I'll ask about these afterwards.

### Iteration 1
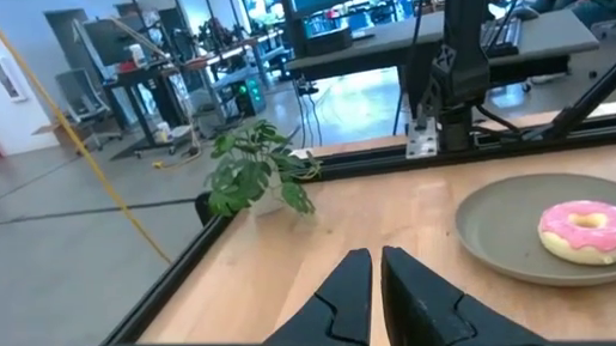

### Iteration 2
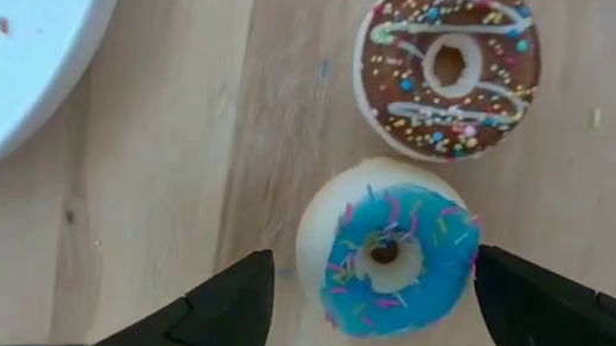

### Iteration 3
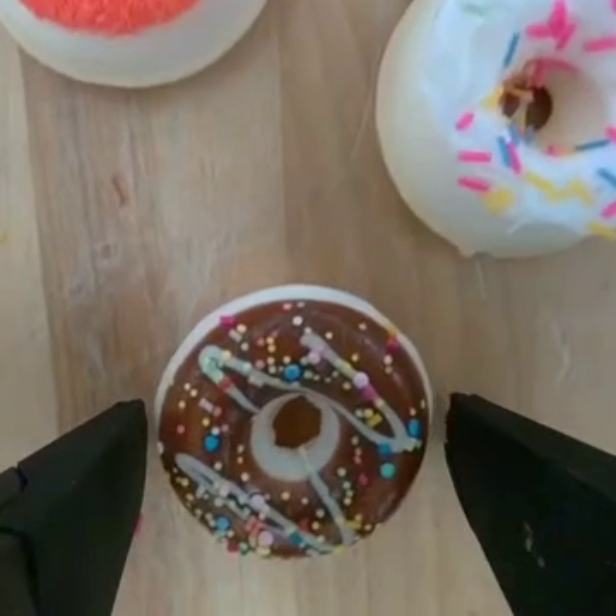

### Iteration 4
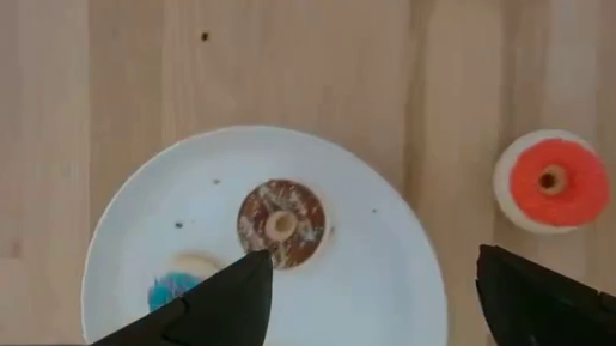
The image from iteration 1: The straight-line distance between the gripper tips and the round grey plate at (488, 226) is 0.375 metres.
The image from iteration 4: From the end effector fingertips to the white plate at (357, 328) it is 0.113 metres.
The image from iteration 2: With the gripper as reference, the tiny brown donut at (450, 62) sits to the right.
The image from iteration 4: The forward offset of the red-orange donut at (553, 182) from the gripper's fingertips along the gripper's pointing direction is 0.076 metres.
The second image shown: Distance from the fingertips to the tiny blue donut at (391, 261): 0.012 metres.
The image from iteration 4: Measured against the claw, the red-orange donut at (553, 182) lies right.
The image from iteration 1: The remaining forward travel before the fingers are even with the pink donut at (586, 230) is 0.228 metres.
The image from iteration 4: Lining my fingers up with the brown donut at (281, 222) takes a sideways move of 0.038 metres to the left.
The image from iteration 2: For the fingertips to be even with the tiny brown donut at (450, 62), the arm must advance 0.005 metres.
